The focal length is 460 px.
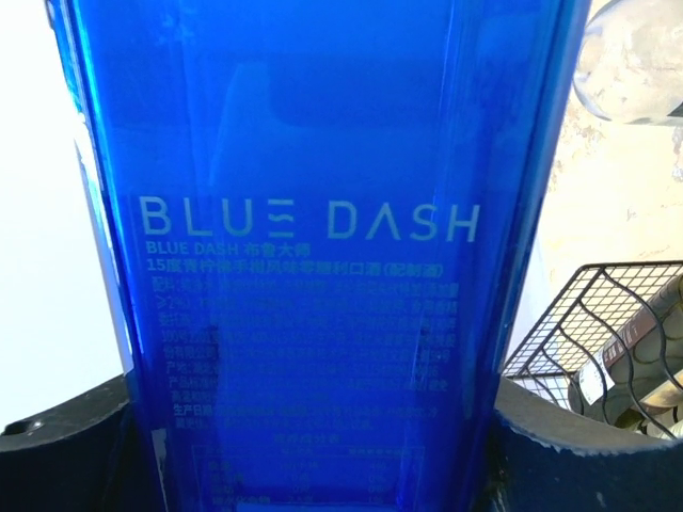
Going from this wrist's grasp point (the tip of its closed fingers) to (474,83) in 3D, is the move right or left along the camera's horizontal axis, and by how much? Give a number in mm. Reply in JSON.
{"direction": "right", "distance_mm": 22}

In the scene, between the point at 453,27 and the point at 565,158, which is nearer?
the point at 453,27

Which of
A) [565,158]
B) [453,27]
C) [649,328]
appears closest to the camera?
[453,27]

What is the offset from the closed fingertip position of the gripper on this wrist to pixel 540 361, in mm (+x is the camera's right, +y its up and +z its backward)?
(226, -90, -353)

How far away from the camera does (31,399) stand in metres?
0.566

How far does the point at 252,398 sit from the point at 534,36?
60 millimetres

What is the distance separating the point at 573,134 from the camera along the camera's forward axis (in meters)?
0.595

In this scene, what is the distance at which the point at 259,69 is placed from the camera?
51 mm

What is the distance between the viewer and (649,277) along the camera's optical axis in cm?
46.3

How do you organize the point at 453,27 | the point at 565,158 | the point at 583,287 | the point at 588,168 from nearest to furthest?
1. the point at 453,27
2. the point at 583,287
3. the point at 588,168
4. the point at 565,158

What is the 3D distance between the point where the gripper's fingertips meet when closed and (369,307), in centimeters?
8.8

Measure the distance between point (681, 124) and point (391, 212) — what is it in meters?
0.387

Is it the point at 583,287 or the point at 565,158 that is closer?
the point at 583,287

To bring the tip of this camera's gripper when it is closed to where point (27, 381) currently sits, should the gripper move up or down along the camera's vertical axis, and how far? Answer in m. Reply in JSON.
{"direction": "down", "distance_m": 0.132}

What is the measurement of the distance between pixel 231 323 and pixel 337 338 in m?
0.015

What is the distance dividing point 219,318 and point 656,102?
0.361 m

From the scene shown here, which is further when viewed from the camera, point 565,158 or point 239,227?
point 565,158

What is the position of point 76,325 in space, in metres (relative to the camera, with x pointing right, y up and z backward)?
(-0.344, -0.091, -0.592)

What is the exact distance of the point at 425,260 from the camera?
0.060m

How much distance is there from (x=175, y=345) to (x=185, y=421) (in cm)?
1.3

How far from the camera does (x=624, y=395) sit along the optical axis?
1.321 ft

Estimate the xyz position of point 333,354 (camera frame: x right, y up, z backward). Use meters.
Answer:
(-0.001, -0.014, -0.066)

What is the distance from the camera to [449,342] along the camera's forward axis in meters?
0.065

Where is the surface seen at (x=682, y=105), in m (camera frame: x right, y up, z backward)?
(0.233, 0.103, -0.309)

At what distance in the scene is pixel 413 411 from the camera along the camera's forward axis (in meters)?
0.070

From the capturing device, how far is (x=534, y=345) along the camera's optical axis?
1.617 feet
